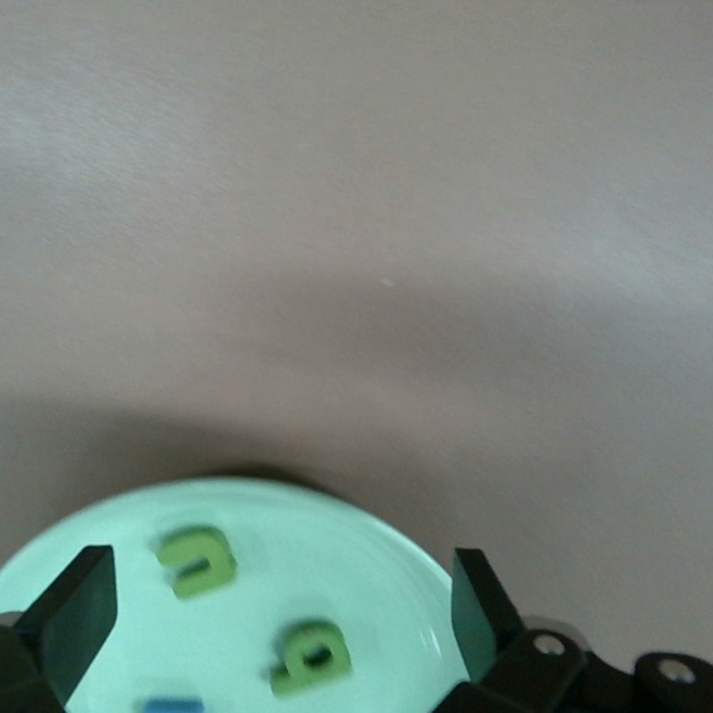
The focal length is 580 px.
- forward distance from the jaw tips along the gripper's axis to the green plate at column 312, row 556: 53 mm.
